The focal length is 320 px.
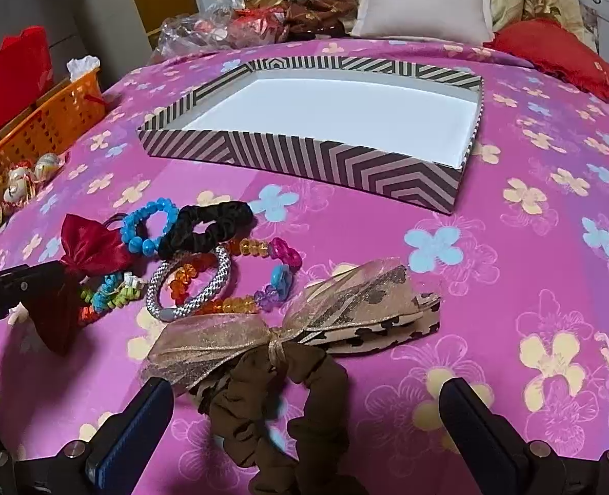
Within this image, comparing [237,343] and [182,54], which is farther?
[182,54]

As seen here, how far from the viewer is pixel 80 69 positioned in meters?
0.47

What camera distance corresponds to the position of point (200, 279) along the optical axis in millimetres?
187

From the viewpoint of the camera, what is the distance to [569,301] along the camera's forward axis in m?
0.14

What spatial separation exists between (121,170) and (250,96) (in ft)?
0.63

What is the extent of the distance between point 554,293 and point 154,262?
0.26m

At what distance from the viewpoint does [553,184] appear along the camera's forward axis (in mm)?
205

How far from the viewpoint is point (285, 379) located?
0.14 meters

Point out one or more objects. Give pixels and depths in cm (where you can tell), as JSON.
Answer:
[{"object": "orange basket", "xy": [52, 124]}, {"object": "striped box", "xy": [298, 158], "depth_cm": 22.4}, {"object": "gold bow", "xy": [294, 388]}]

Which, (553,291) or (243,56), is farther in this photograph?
(243,56)

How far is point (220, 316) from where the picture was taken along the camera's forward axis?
13.1 centimetres

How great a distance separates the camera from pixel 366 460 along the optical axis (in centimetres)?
10.6

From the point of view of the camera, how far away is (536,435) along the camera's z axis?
0.311 ft

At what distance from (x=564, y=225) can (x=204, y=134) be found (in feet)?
0.97

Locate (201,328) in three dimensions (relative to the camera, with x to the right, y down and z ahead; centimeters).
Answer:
(-4.4, 3.4, 12.7)

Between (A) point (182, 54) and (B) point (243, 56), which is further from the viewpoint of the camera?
(A) point (182, 54)

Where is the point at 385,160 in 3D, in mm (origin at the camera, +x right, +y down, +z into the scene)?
(49, -55, 187)

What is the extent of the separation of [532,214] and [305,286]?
0.17 m
